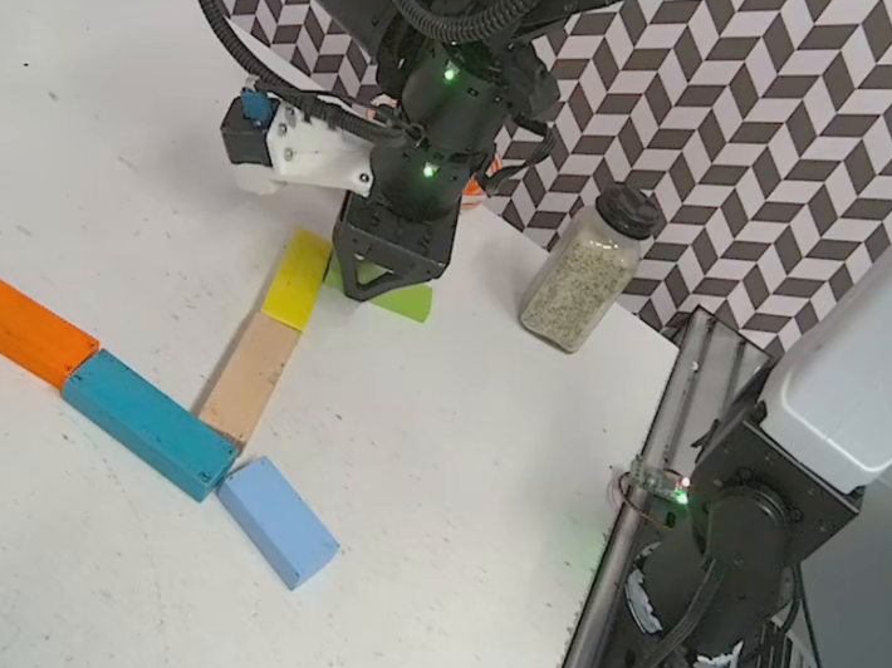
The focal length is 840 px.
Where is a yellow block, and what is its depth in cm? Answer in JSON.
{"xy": [294, 290], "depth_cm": 53.7}
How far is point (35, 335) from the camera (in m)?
0.432
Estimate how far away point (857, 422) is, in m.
0.343
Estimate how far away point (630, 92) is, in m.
0.684
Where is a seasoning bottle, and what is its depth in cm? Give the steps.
Position in the image: (596, 259)
Endpoints: (542, 338), (641, 189)
Size in the image = √((641 − 542)² + (338 − 189)²) = 179 px
True size ≈ 11.8 cm
Distance = focal length × true size / size in the image = 840 × 11.8 / 179 = 55.4 cm
